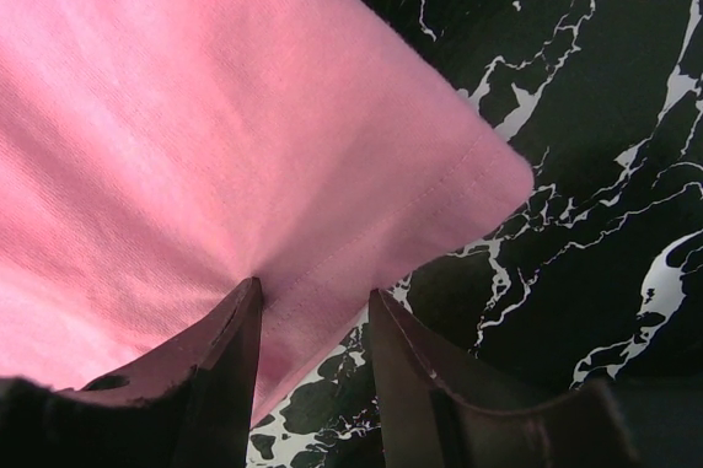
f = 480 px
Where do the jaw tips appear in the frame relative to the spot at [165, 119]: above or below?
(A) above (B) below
B
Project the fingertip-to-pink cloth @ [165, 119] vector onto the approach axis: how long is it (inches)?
0.7 inches
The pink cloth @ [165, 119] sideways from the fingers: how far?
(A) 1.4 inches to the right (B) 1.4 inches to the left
B
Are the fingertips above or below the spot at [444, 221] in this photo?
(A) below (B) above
A
